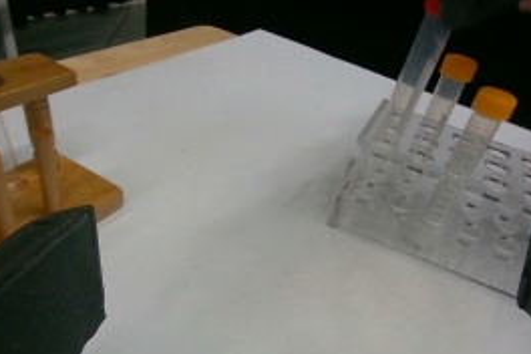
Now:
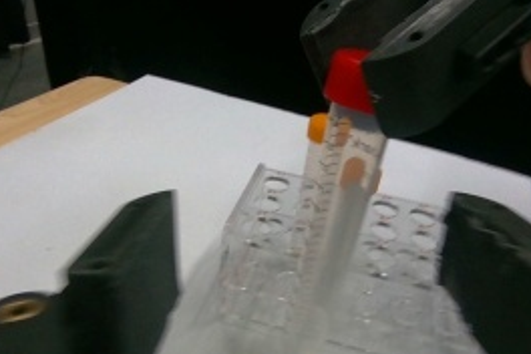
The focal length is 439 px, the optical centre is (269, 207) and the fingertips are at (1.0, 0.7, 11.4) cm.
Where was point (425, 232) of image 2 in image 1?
out of view
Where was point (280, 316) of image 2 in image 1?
[388, 230]
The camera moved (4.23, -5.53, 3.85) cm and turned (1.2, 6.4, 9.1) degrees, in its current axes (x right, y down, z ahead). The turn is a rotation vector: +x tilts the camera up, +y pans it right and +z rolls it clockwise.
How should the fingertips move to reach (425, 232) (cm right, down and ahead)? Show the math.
Match in image 1: out of view, so can't triangulate
Estimated depth ~ 26.6 cm
Right of the camera = (x - centre x) * depth / focal length = (425 - 269) * 26.6 / 439 = 9.5 cm
Down from the camera = (y - centre y) * depth / focal length = (232 - 207) * 26.6 / 439 = 1.5 cm
From the fingertips = (right, down, depth) - fingertips = (9.5, 1.5, 26.6) - (1.0, 0.7, 11.4) = (8.5, 0.8, 15.2) cm
Is that point where the fingertips would close? no
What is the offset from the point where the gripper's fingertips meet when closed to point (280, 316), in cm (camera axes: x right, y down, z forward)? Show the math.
Match in image 1: (388, 230)
Lens distortion: small
Without the rotation = (388, 230) rotated by (-1.2, -6.4, -9.1) degrees = (340, 224)
Shift in y = 224 - 316 = -92 px
Pixels from centre = 224 - 207 = 17 px
Depth = (focal length * move down - pixels from centre * move ahead) / shift = (439 * (-5.53) - 17 * 3.85) / (-92) = (-2427.67 - 65.45) / (-92) = -2493.12 / (-92) = 27.1 cm
Right of the camera = (x - centre x) * depth / focal length = (280 - 269) * 27.1 / 439 = 0.7 cm
Down from the camera = (y - centre y) * depth / focal length = (316 - 207) * 27.1 / 439 = 6.7 cm
From the fingertips = (right, down, depth) - fingertips = (0.7, 6.7, 27.1) - (1.0, 0.7, 11.4) = (-0.3, 6.0, 15.7) cm
Is that point where the fingertips would close? no
